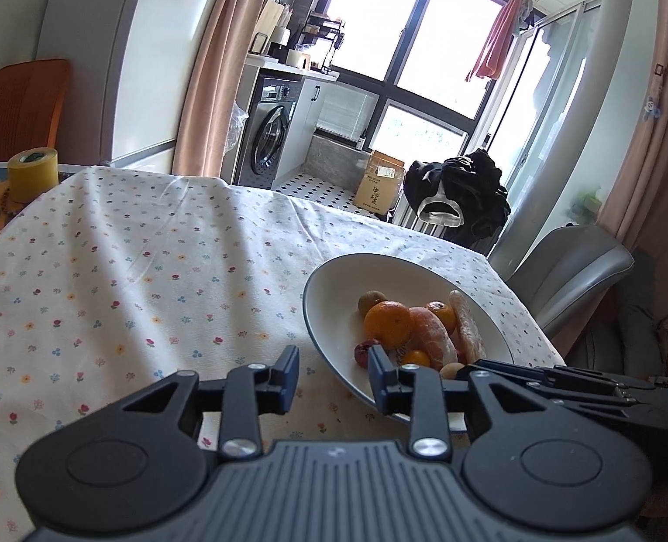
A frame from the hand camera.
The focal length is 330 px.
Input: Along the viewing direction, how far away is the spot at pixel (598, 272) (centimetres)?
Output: 75.9 centimetres.
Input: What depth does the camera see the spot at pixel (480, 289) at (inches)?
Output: 17.7 inches.
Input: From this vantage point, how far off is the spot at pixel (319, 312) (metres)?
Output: 0.261 metres.
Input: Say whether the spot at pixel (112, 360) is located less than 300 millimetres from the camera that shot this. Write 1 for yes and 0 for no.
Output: 1
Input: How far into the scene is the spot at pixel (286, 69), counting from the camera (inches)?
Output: 59.7 inches.
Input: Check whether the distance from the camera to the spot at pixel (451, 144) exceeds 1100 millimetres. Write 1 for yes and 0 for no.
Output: 1
